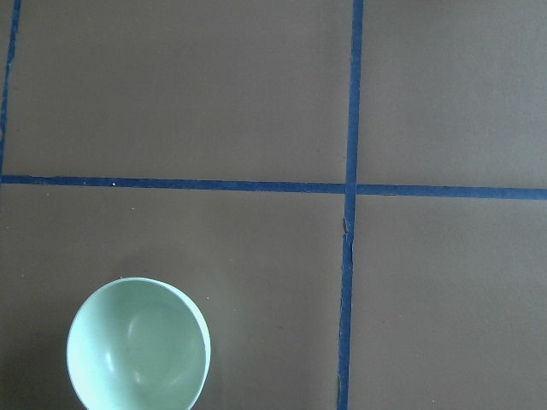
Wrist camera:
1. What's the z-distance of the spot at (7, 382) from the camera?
43.4 centimeters
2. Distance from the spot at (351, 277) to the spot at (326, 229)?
5.2 centimeters
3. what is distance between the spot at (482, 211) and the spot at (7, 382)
52.9 centimeters
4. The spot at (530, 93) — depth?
36.6 centimeters
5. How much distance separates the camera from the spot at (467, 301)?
36.3 centimeters
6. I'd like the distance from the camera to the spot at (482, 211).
36.6 centimeters
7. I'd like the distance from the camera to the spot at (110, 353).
39.3 centimeters
